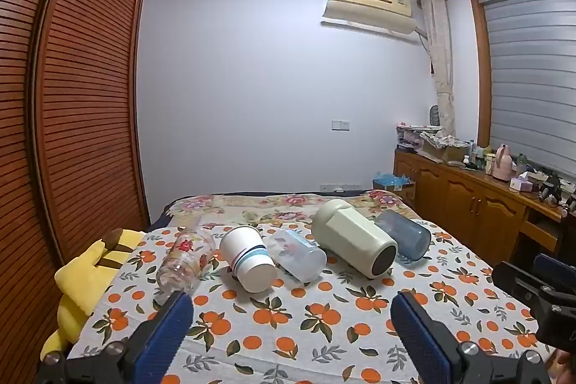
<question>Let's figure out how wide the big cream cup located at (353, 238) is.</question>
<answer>7.5 cm</answer>
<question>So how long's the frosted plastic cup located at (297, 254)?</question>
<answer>9.8 cm</answer>
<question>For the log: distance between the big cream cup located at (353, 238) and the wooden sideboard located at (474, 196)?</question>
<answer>150.4 cm</answer>
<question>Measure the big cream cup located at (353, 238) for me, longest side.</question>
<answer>15.1 cm</answer>
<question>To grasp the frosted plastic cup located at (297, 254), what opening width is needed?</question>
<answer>5.5 cm</answer>
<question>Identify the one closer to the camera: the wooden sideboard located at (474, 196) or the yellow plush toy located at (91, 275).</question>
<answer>the yellow plush toy</answer>
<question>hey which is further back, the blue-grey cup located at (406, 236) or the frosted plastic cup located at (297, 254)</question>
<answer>the blue-grey cup</answer>
